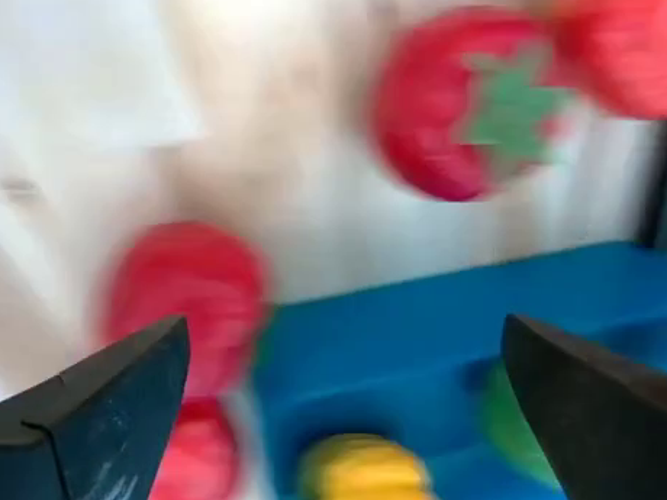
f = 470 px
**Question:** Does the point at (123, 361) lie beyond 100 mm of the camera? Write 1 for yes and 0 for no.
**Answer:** 0

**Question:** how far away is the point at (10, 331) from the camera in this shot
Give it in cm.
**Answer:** 19.8 cm from the camera.

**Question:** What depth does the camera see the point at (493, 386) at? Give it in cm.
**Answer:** Maybe 27.2 cm.

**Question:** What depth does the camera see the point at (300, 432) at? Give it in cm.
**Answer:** It's about 28.4 cm away.

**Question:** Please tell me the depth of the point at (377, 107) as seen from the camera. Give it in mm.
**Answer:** The camera is 167 mm from the point at (377, 107).

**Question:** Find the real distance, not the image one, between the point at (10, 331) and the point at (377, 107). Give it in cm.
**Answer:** My estimate is 18.2 cm.

